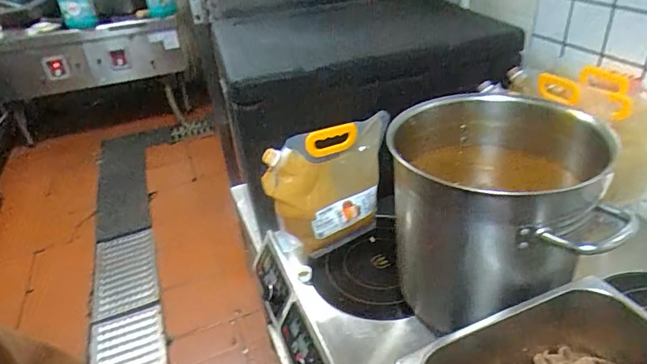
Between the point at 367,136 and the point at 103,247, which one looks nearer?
the point at 367,136

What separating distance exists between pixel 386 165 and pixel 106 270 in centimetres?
200.0

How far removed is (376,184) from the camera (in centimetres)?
92.7

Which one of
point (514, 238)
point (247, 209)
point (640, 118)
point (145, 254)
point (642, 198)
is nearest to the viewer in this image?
point (514, 238)

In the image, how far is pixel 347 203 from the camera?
0.904 m

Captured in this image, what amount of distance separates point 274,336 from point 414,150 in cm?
118.1

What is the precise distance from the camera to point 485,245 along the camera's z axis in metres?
0.619

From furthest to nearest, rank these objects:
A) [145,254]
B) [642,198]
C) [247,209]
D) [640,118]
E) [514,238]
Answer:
[145,254], [247,209], [642,198], [640,118], [514,238]

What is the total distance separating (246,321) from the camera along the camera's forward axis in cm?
195.9

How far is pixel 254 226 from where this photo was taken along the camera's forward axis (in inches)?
48.00

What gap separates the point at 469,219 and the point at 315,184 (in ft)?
1.161

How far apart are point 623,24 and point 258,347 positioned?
5.288 ft

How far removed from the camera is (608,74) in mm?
918

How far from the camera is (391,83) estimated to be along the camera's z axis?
1117mm

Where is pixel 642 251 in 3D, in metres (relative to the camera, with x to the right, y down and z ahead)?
(0.721, 0.159, 1.010)

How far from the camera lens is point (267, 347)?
5.919 feet

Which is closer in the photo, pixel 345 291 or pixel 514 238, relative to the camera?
pixel 514 238

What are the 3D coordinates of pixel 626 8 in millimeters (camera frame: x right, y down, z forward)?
(574, -329, 845)

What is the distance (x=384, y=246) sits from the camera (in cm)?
94.3

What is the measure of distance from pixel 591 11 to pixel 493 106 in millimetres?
425

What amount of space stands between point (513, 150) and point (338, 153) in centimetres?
31.9

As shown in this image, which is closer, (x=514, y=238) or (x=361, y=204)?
(x=514, y=238)

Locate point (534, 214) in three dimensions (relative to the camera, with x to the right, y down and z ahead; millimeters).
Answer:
(257, 40, 544)
